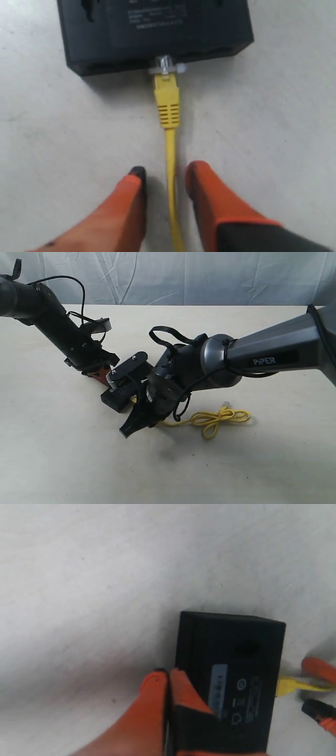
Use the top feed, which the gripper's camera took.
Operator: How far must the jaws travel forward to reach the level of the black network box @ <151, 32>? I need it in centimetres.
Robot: Looking down the gripper's axis, the fingertips are behind the black network box @ <151, 32> by 1.3 centimetres.
